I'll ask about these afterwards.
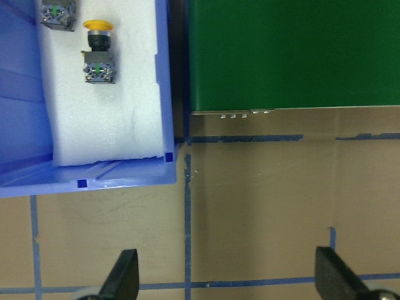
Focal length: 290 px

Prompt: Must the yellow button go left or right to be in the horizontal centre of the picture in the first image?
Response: right

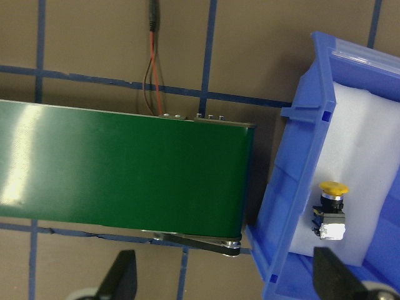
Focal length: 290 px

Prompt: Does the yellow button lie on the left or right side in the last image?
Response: right

